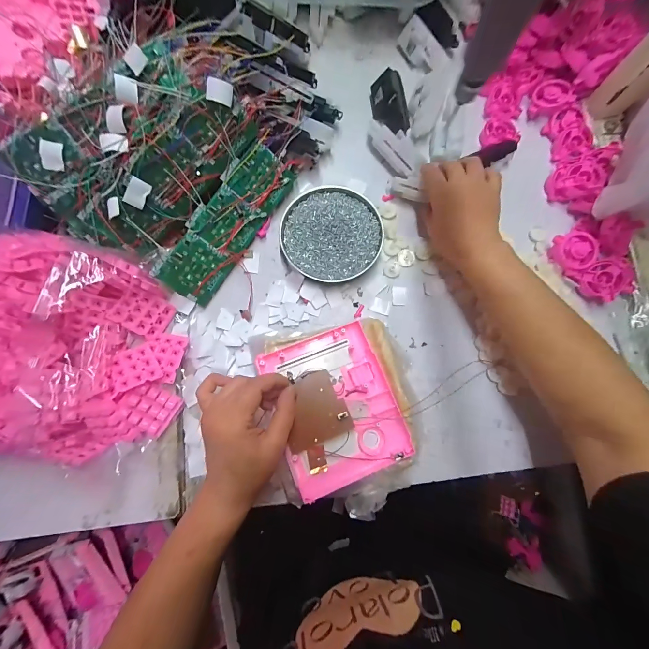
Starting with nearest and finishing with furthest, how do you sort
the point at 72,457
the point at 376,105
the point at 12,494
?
the point at 72,457, the point at 12,494, the point at 376,105

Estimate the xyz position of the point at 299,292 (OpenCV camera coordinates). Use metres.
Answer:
(-0.033, -0.043, 0.400)

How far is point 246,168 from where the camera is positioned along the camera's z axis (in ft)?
1.25

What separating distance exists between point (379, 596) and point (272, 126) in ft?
1.70

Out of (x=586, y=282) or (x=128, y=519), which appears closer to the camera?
(x=128, y=519)

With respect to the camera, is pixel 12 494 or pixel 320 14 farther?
pixel 320 14

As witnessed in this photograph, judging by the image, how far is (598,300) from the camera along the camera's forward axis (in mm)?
392

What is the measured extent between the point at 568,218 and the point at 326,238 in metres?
0.35

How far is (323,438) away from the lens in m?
0.33

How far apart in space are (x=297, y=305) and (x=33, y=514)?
393mm

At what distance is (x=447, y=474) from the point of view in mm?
358

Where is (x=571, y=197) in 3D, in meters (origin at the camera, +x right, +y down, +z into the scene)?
(0.343, -0.176, 0.414)

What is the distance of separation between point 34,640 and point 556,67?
131.5 cm

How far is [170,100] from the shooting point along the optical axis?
1.091 feet

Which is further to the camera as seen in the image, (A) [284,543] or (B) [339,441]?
(A) [284,543]

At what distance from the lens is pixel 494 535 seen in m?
0.81

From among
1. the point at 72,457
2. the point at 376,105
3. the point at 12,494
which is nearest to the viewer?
the point at 72,457

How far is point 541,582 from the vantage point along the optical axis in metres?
0.81

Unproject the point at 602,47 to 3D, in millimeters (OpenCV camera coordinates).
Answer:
(388, -386, 415)

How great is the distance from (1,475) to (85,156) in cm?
39.2

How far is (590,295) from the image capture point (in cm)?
39.7

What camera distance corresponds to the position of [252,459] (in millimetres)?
260

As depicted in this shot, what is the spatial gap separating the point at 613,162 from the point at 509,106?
16.2 centimetres
